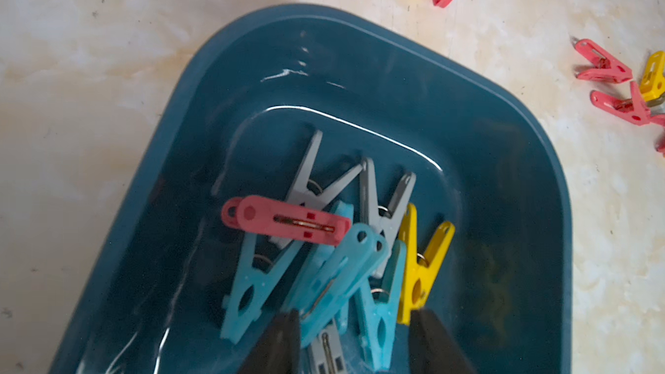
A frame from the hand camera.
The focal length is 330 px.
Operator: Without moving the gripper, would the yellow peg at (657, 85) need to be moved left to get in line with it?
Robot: yes
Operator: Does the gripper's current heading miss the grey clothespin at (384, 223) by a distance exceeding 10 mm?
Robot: yes
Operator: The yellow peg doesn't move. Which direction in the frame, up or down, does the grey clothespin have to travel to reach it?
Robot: up
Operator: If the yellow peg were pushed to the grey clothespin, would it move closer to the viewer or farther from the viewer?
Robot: closer
